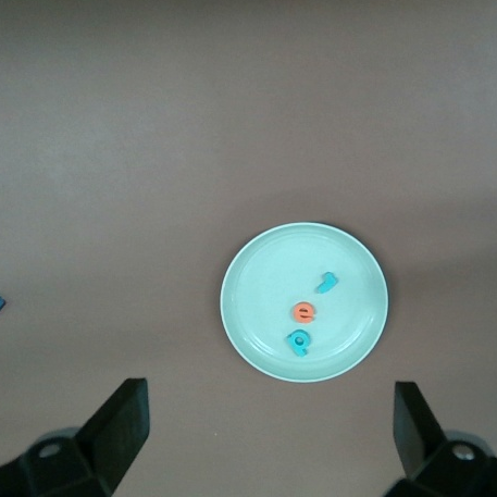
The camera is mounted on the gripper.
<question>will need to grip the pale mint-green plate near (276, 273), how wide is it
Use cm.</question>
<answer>I'd say 19.8 cm.</answer>
